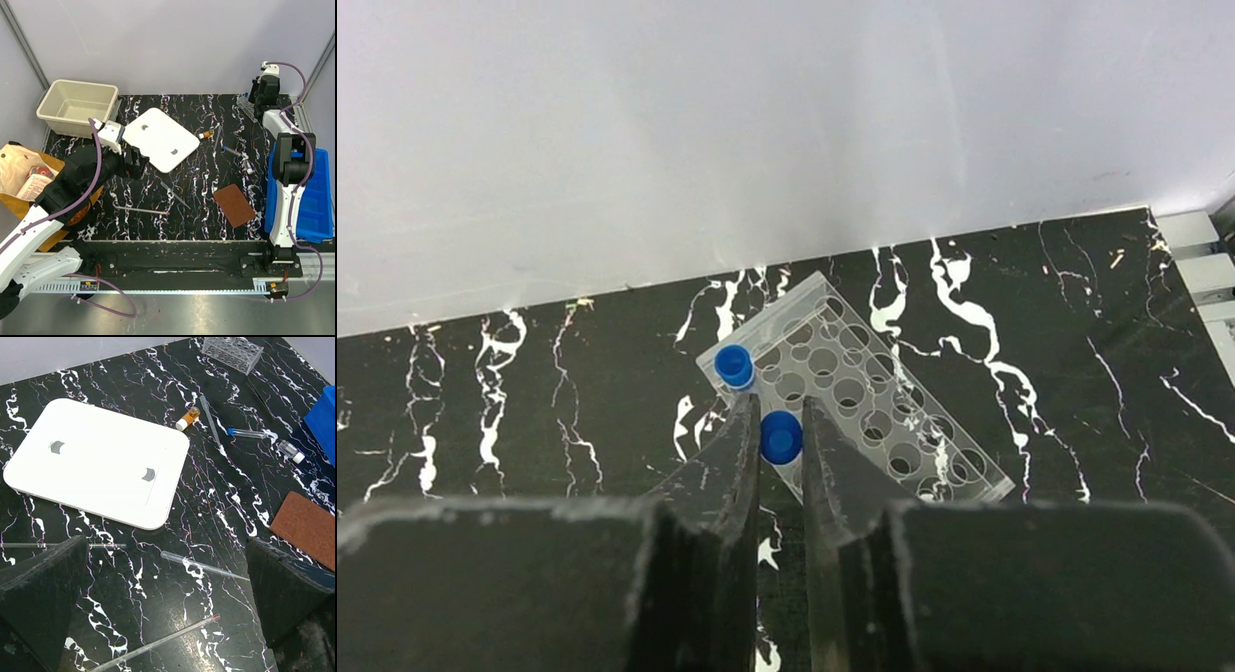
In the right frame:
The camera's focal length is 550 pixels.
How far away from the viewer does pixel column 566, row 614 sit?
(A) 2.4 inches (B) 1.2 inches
(B) 1.2 inches
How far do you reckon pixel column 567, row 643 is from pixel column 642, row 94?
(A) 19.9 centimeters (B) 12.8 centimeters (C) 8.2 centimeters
(A) 19.9 centimeters
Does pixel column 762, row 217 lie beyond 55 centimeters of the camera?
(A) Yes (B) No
(B) No
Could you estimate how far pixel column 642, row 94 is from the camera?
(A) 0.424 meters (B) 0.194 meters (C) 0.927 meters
(B) 0.194 meters
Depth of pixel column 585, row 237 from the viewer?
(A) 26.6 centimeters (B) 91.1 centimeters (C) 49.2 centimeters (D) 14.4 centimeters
(A) 26.6 centimeters
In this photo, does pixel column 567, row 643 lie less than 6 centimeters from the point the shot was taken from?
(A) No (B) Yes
(B) Yes
